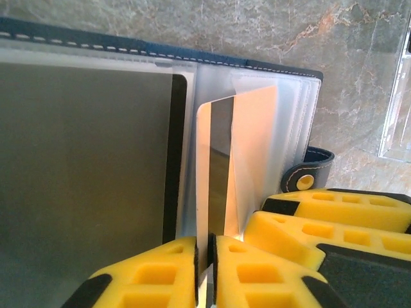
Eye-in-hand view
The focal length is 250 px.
(1) vertical offset of the card holder at column 160, row 51 from the tool axis in the gripper's frame?
Solution: Target offset 6.7 cm up.
(2) Is the card holder at column 160, row 51 positioned to the left or right of the gripper in this frame?
Solution: Left, no doubt.
(3) What's the z-distance of the card holder at column 160, row 51 from the camera?
Solution: Roughly 7.5 cm.
